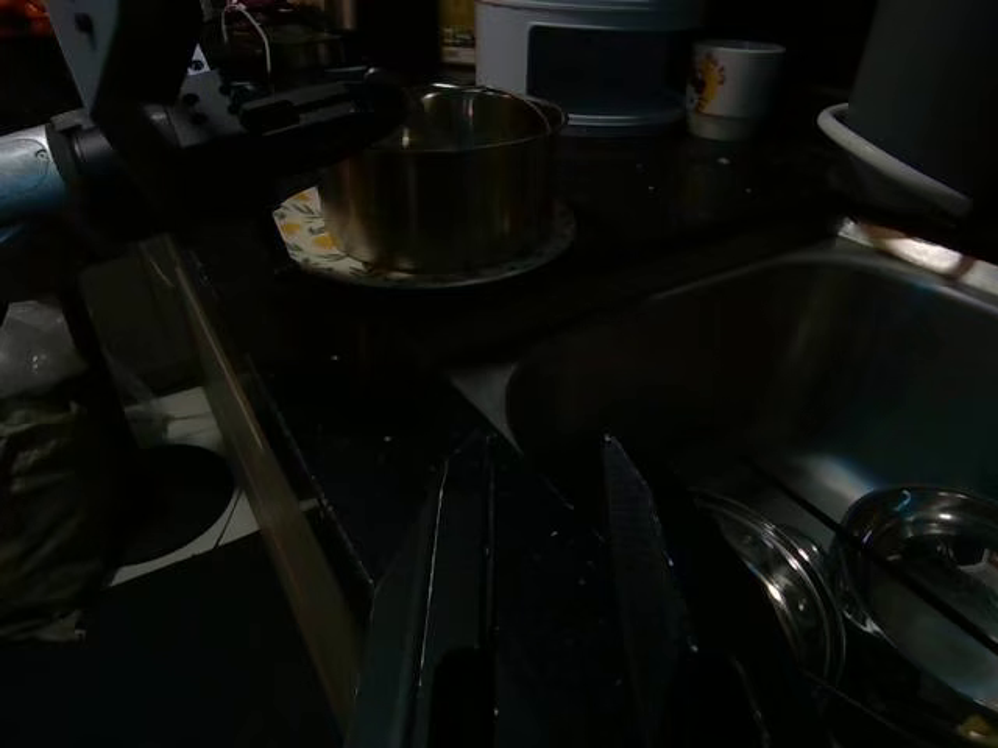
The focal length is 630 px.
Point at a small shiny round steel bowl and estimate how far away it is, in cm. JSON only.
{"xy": [937, 533], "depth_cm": 42.4}
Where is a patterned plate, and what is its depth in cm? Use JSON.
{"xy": [314, 248], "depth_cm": 35.7}
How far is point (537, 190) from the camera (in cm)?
34.8
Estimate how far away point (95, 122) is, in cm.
22.1
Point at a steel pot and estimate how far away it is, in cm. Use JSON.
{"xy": [452, 195], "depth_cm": 31.7}
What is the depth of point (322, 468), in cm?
23.1
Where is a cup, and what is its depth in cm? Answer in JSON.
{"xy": [733, 77], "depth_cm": 58.7}
